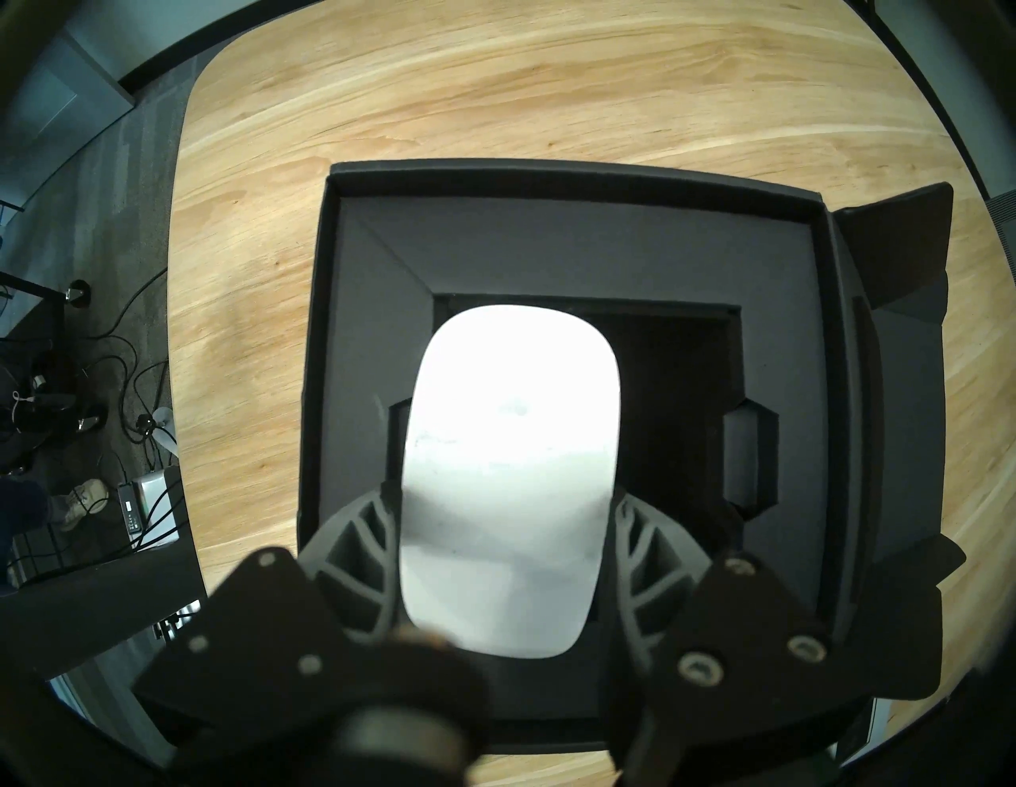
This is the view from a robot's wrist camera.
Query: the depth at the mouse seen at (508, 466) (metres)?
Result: 0.099 metres.
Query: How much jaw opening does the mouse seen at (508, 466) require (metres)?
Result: 0.056 metres.
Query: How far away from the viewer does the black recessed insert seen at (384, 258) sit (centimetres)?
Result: 14.7 centimetres.
